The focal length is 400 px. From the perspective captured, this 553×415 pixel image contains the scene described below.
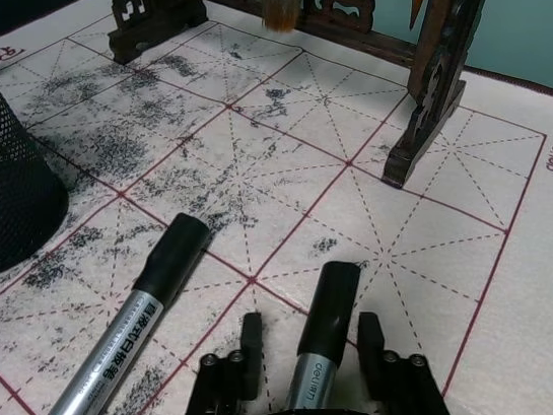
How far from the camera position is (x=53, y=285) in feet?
0.67

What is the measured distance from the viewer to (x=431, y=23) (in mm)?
199

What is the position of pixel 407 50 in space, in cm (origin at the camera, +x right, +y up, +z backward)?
(7.5, 9.1, -22.4)

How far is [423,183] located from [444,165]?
22mm

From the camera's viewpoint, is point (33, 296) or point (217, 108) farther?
point (217, 108)

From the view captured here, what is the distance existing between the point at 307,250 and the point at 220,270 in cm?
4.6

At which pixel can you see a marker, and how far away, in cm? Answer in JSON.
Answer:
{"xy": [325, 299], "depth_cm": 17.4}

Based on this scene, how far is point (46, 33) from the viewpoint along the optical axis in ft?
1.21

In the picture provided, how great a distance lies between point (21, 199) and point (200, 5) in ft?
0.82

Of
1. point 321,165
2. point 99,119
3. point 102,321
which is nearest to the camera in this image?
point 102,321

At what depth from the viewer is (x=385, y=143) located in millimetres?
258

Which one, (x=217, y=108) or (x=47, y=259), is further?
(x=217, y=108)

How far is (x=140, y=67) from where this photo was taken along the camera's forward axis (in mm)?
330

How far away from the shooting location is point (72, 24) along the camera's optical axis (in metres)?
0.38

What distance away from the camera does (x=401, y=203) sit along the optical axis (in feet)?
0.74

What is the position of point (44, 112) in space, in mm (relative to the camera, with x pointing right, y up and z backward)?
(-168, 69, -294)

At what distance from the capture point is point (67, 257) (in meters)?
0.21

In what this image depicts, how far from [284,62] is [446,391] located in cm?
26.4
